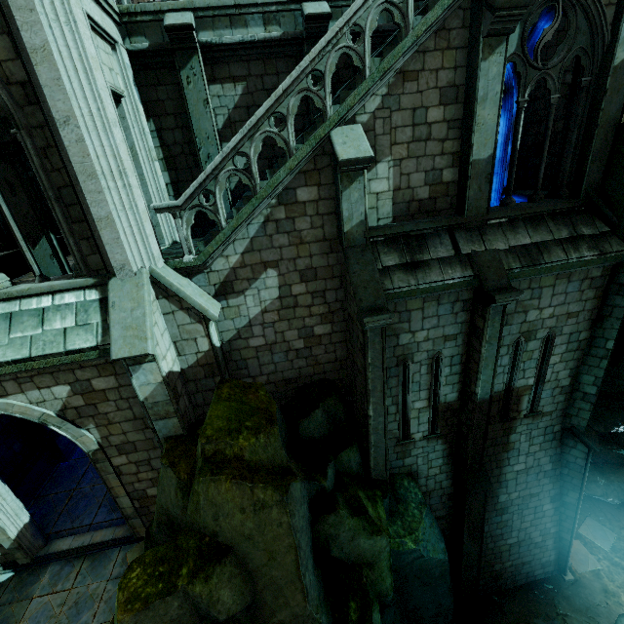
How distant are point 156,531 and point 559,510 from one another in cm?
1419

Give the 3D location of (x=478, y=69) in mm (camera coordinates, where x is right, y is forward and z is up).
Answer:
(3474, 6520, 5063)

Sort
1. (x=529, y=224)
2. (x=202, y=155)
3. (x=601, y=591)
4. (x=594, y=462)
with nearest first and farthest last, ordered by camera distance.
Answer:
(x=529, y=224) → (x=202, y=155) → (x=601, y=591) → (x=594, y=462)

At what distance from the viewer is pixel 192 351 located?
7.78 m

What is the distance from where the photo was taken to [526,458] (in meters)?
11.0

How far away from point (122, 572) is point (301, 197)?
1087cm

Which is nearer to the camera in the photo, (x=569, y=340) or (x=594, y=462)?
(x=569, y=340)

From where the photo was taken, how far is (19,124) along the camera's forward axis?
17.9 feet

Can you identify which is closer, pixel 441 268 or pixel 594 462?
pixel 441 268

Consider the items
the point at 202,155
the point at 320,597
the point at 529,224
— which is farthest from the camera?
the point at 202,155

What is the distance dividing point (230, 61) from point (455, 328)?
920cm

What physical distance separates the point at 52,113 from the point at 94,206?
152cm

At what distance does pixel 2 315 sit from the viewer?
21.2 feet

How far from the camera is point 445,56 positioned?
264 inches

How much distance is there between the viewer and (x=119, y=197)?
6.09 metres

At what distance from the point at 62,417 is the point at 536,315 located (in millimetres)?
12241

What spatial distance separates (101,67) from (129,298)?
4515mm

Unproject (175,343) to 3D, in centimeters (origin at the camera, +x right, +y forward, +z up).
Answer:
(-334, 762, -77)

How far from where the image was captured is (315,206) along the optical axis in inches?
296

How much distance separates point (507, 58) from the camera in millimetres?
6906

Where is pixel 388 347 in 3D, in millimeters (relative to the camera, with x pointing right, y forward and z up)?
(2031, 8281, -945)

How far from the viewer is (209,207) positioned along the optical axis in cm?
707

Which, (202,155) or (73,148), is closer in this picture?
(73,148)
